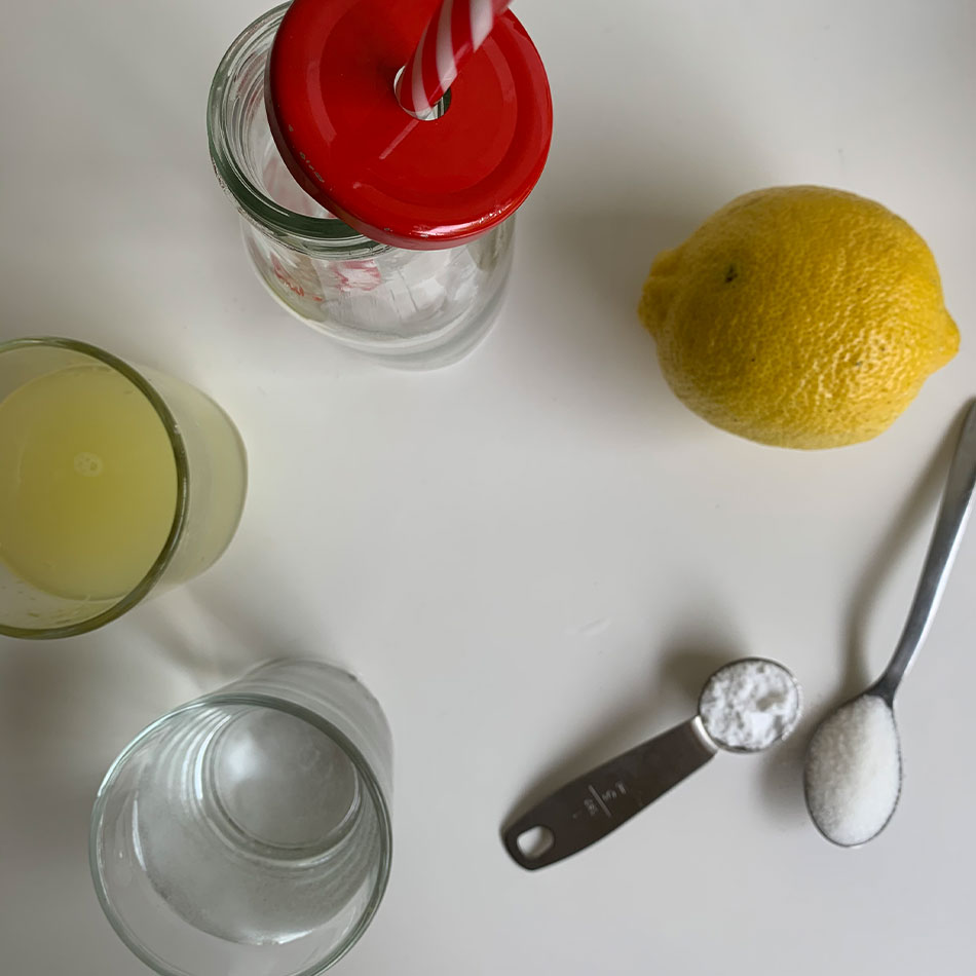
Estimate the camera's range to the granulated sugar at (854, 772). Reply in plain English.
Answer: The depth at the granulated sugar at (854, 772) is 35.4 cm.
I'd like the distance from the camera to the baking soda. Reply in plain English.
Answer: The estimated depth of the baking soda from the camera is 35.6 cm.
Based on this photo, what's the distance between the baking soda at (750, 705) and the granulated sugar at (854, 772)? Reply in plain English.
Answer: Taking depth into account, the baking soda at (750, 705) and the granulated sugar at (854, 772) are 3.4 cm apart.
